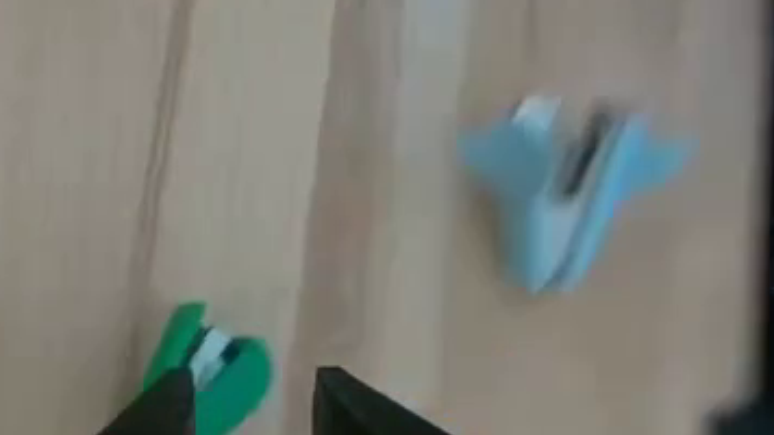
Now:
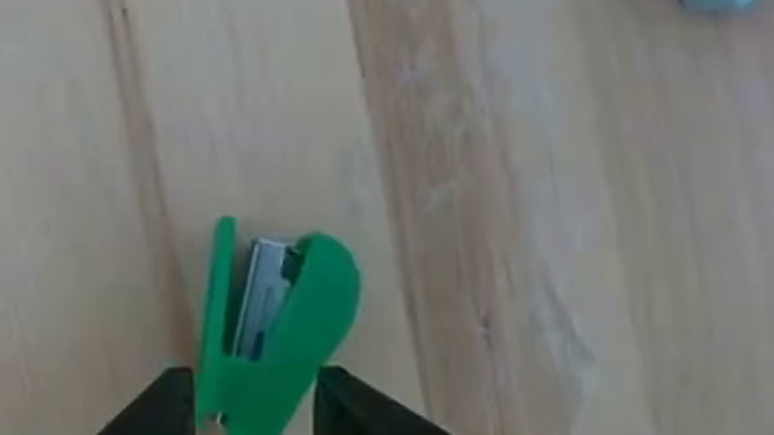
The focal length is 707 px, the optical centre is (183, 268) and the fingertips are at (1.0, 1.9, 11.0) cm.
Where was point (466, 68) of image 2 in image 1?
[370, 266]
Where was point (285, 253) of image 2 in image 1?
[228, 342]
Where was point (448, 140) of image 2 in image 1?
[350, 305]
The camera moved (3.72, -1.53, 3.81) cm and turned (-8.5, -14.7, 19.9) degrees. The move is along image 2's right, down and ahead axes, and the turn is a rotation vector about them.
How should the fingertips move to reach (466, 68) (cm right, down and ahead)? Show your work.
Match in image 1: (370, 266)
Lens distortion: small
With the camera's turn undone = (370, 266) rotated by (8.5, 14.7, -19.9) degrees = (552, 49)
Disparity in x = 552 - 466 = 86 px
Pixels from centre = 552 - 183 = 369 px
Depth = (focal length · move right - pixels from centre · move ahead) / disparity = (707 · 3.72 - 369 · 3.81) / 86 = (2630.04 - 1405.89) / 86 = 1224.15 / 86 = 14.2 cm
Right of the camera = (x - centre x) · depth / focal length = (466 - 183) · 14.2 / 707 = 5.7 cm
Down from the camera = (y - centre y) · depth / focal length = (68 - 268) · 14.2 / 707 = -4.0 cm
Offset = (right, down, depth) - fingertips = (5.7, -4.0, 14.2) - (1.0, 1.9, 11.0) = (4.7, -5.9, 3.2) cm
Between the fingers? no
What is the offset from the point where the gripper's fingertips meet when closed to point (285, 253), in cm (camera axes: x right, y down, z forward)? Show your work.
Match in image 1: (228, 342)
Lens distortion: small
With the camera's turn undone = (228, 342) rotated by (8.5, 14.7, -19.9) degrees = (419, 186)
Disparity in x = 419 - 285 = 134 px
Pixels from centre = 419 - 183 = 236 px
Depth = (focal length · move right - pixels from centre · move ahead) / disparity = (707 · 3.72 - 236 · 3.81) / 134 = (2630.04 - 899.16) / 134 = 1730.88 / 134 = 12.9 cm
Right of the camera = (x - centre x) · depth / focal length = (285 - 183) · 12.9 / 707 = 1.9 cm
Down from the camera = (y - centre y) · depth / focal length = (253 - 268) · 12.9 / 707 = -0.3 cm
Offset = (right, down, depth) - fingertips = (1.9, -0.3, 12.9) - (1.0, 1.9, 11.0) = (0.9, -2.2, 1.9) cm
Between the fingers? no
